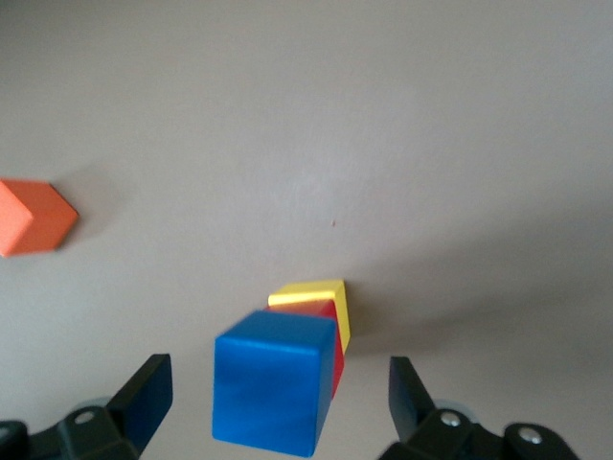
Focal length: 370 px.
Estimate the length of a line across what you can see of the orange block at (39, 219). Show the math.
Real size: about 6.4 cm
Opposite edges: (39, 181), (39, 251)
Apparent size = 251 - 181 = 70 px
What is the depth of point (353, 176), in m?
0.296
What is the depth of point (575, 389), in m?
0.267
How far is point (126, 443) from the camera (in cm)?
8.6
